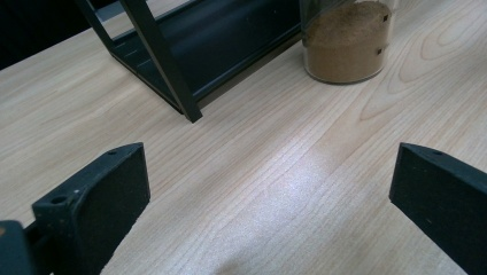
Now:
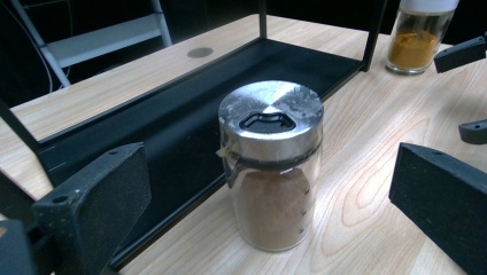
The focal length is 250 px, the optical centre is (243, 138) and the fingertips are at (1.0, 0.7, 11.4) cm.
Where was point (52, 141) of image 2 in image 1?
[123, 39]
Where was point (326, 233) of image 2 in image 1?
[404, 66]
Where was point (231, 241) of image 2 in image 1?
[302, 82]
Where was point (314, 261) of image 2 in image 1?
[391, 87]
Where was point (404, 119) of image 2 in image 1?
out of view
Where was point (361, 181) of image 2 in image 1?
[442, 26]
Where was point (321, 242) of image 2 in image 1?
[398, 73]
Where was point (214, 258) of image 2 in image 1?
[286, 95]
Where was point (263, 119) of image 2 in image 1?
out of view
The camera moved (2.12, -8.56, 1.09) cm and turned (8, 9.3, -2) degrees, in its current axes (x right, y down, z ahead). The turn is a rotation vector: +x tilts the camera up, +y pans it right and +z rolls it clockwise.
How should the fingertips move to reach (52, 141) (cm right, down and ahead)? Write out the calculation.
In image 1: (123, 39)
Lens distortion: small
With the camera's turn undone = (123, 39) rotated by (-8, -9.3, 2) degrees = (79, 65)
Disparity in y = 65 - 141 = -76 px
Pixels from centre = 65 - 138 = -73 px
Depth = (focal length * move down - pixels from centre * move ahead) / disparity = (250 * (-8.56) - (-73) * 1.09) / (-76) = (-2140 - (-79.57)) / (-76) = -2060.43 / (-76) = 27.1 cm
Right of the camera: about -20.9 cm
Down from the camera: about 0.4 cm
From the fingertips = (right, down, depth) - fingertips = (-20.9, 0.4, 27.1) - (1.0, 0.7, 11.4) = (-21.9, -0.3, 15.7) cm
Between the fingers? no
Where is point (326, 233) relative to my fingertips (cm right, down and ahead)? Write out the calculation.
In image 1: (404, 66)
Lens distortion: small
With the camera's turn undone = (404, 66) rotated by (-8, -9.3, 2) degrees = (350, 111)
Disparity in y = 111 - 233 = -122 px
Pixels from centre = 111 - 138 = -27 px
Depth = (focal length * move down - pixels from centre * move ahead) / disparity = (250 * (-8.56) - (-27) * 1.09) / (-122) = (-2140 - (-29.43)) / (-122) = -2110.57 / (-122) = 17.3 cm
Right of the camera = (x - centre x) * depth / focal length = (326 - 243) * 17.3 / 250 = 5.7 cm
Down from the camera = (y - centre y) * depth / focal length = (233 - 138) * 17.3 / 250 = 6.6 cm
From the fingertips = (right, down, depth) - fingertips = (5.7, 6.6, 17.3) - (1.0, 0.7, 11.4) = (4.7, 5.9, 5.9) cm
Between the fingers? no
